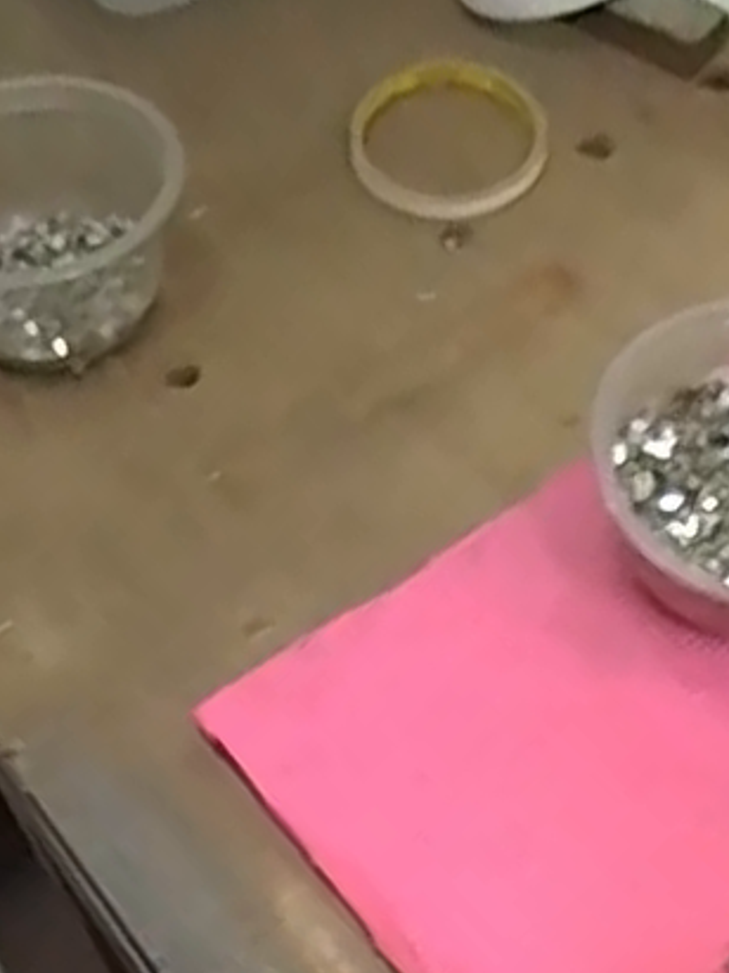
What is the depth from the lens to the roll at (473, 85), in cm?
63.7
